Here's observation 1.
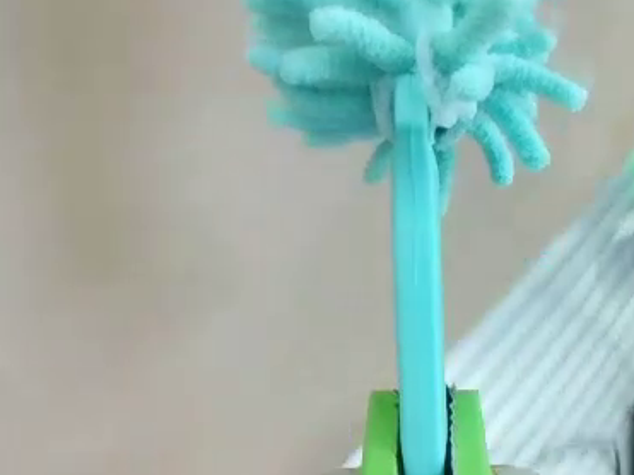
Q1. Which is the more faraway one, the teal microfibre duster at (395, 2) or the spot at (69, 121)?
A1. The spot at (69, 121)

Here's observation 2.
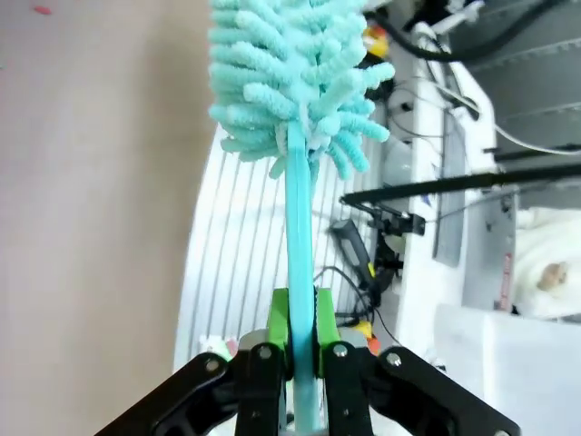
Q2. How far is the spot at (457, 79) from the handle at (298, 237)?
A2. ~1089 millimeters

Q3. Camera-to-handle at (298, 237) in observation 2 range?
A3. ~125 millimeters

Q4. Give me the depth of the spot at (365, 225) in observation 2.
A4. ~764 millimeters

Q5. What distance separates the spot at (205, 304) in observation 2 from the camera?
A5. ~541 millimeters

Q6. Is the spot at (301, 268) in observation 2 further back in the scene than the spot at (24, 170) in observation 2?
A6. No

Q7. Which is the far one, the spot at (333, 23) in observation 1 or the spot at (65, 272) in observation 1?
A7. The spot at (65, 272) in observation 1

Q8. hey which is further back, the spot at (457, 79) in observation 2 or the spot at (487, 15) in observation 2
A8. The spot at (487, 15) in observation 2

